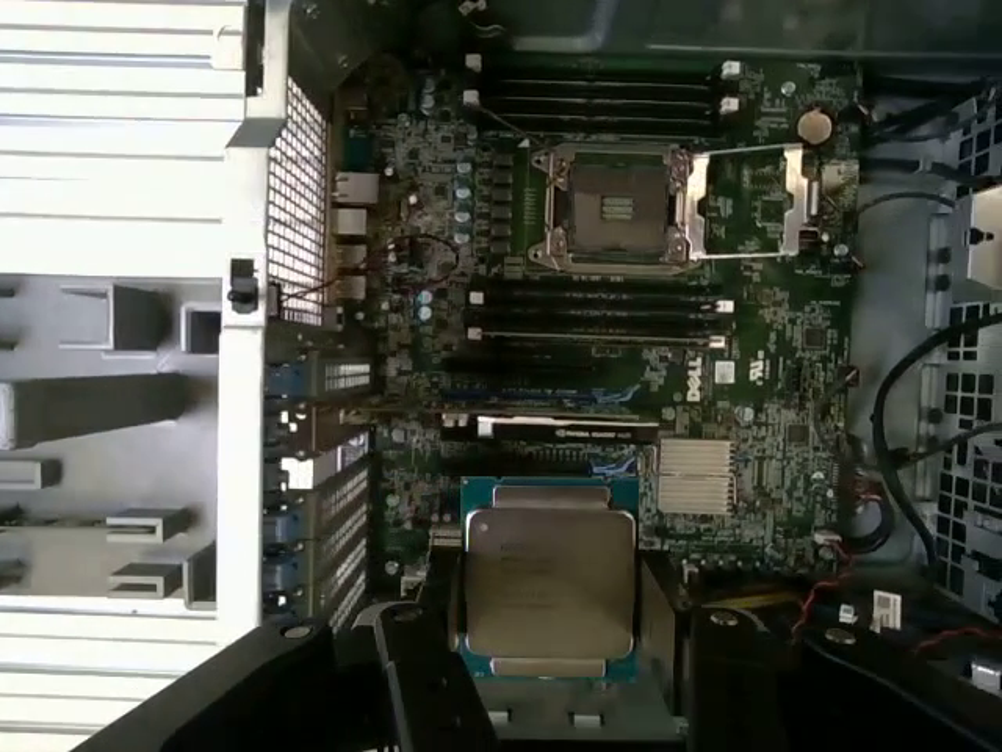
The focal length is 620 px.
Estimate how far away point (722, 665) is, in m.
0.094
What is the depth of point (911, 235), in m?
0.383
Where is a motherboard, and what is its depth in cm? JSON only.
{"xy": [606, 265], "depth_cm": 36.9}
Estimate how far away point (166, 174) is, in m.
0.393
